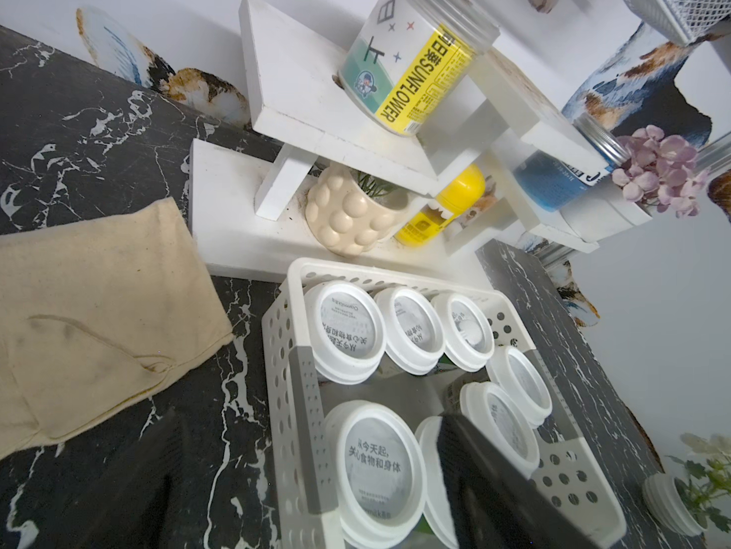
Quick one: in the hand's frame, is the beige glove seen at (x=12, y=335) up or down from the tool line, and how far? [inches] down: 1.6 in
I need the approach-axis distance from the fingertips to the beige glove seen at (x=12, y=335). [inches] ~3.3 in
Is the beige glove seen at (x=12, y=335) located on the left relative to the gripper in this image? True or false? true
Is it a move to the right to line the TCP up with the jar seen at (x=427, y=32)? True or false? true
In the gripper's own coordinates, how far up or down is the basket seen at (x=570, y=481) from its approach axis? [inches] down: 10.1 in
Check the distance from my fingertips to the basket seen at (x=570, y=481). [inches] ~15.1 in
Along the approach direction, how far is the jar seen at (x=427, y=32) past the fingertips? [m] ~0.186 m
